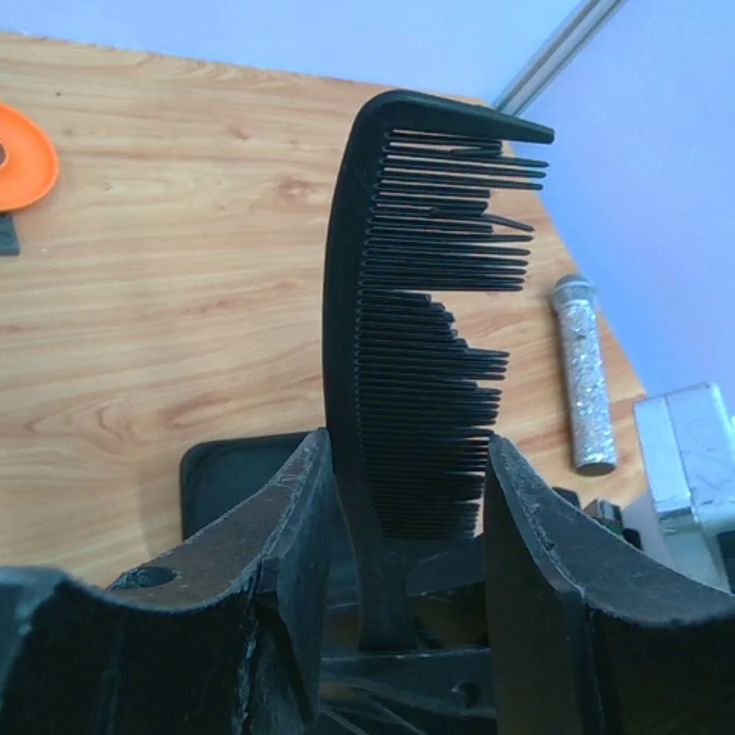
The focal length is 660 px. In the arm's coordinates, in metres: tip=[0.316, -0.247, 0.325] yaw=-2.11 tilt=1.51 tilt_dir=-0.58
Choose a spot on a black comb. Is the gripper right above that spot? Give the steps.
Black comb: pixel (417, 241)
Where the gripper would land: (411, 451)
Error right in the image ≈ -0.027 m
Error up in the image ≈ 0.013 m
Image right, in the arm's axes = (cos(yaw), sin(yaw)) = (cos(-2.11), sin(-2.11)) = (-0.513, -0.858)
Image up, in the arm's axes = (-sin(yaw), cos(yaw)) = (0.858, -0.513)
Move = error right × image right + error up × image up = -0.027 × (-0.513, -0.858) + 0.013 × (0.858, -0.513) = (0.025, 0.016) m
New position = tip + move = (0.316, -0.247) + (0.025, 0.016) = (0.341, -0.231) m
Distance to move = √(0.025² + 0.016²) = 0.030 m
Lined up (within 0.02 m)? 0.030 ≥ 0.02, so no
